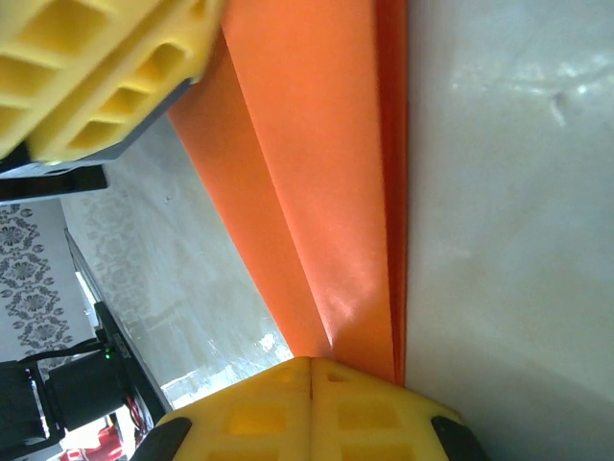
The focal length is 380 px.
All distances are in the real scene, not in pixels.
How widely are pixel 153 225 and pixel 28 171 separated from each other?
0.102 meters

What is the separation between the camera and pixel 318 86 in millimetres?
66

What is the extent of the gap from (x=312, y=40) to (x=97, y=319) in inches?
18.93

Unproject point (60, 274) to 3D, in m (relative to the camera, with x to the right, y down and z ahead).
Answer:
(-0.400, 0.064, 0.607)

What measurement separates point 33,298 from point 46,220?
13.2 cm

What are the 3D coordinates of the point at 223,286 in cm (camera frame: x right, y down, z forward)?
(-3.0, 1.8, 13.3)

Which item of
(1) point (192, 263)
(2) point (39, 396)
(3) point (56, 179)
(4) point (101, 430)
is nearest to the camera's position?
(3) point (56, 179)

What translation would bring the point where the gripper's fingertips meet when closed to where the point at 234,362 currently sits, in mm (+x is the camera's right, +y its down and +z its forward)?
(-29, 14, 52)

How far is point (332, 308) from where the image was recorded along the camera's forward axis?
8.4 cm

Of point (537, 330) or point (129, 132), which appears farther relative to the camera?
point (129, 132)

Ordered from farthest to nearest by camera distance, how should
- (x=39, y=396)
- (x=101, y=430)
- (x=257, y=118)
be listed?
(x=101, y=430) → (x=39, y=396) → (x=257, y=118)

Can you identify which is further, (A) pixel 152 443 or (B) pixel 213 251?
(B) pixel 213 251

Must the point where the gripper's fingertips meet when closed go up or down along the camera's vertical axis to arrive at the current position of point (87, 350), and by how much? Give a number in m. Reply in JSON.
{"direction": "down", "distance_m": 0.079}

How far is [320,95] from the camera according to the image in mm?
66

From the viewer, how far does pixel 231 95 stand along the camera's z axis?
0.284 feet

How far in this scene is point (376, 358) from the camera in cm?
7.8

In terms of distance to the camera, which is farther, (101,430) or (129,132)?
(101,430)

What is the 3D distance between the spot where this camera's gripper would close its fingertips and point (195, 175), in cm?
7.5

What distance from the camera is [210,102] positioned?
9.3cm

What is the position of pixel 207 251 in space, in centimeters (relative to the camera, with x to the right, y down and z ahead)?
(-3.6, 0.6, 13.6)

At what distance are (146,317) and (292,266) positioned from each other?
0.668 feet

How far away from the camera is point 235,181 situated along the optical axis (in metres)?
0.099

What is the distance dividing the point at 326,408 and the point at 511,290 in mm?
37

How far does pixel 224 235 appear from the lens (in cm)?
12.1

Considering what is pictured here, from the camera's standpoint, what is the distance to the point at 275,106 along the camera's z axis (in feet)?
0.245

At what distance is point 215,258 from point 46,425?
12.35 inches

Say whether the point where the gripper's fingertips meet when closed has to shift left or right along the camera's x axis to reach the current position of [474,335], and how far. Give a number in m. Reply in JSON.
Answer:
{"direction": "right", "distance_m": 0.025}
